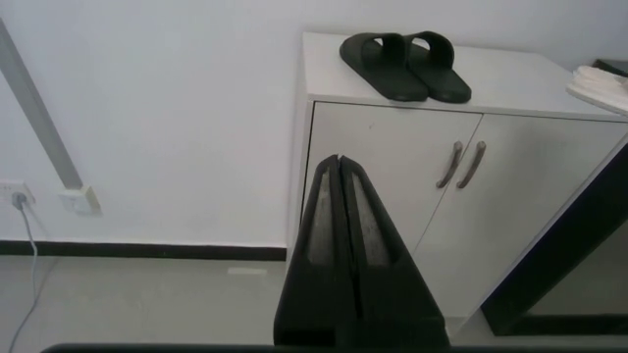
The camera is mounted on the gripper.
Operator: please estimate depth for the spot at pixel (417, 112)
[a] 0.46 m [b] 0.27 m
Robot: a
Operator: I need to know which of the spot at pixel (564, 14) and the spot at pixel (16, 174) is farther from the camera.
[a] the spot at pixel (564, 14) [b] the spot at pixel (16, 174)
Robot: b
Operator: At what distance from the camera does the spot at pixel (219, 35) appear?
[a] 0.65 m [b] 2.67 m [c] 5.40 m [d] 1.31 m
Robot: a
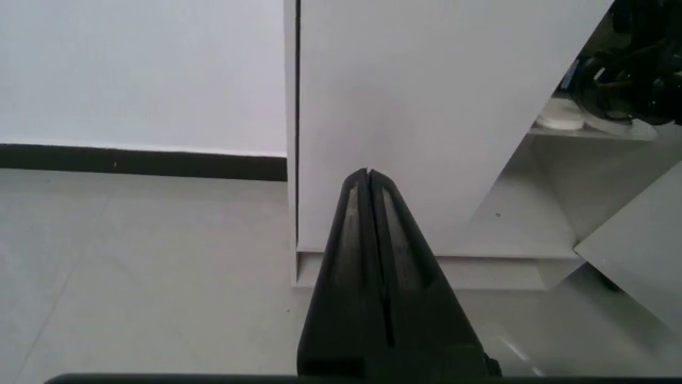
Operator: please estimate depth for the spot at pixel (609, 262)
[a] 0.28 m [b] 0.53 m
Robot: b
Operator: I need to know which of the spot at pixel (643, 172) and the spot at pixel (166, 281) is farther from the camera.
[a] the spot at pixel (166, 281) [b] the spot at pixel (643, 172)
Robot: a
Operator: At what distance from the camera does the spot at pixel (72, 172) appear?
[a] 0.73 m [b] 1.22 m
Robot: a
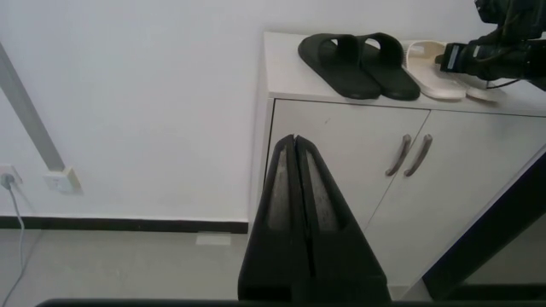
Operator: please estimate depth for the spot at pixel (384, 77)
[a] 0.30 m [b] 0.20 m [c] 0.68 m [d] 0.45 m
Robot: d
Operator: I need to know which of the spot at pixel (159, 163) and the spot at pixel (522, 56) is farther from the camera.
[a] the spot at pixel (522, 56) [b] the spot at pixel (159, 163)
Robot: b
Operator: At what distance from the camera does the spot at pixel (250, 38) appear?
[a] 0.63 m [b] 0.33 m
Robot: a
